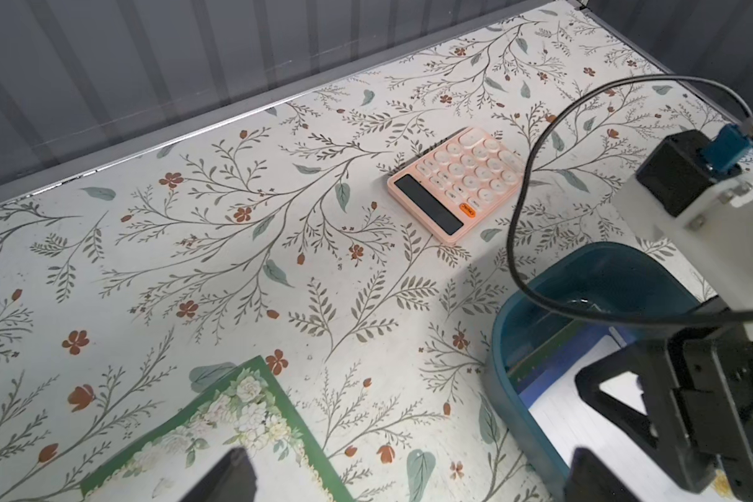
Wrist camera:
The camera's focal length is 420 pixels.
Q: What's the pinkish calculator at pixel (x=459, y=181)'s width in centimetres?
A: 8.9
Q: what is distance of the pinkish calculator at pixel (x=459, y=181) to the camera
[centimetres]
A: 40.6
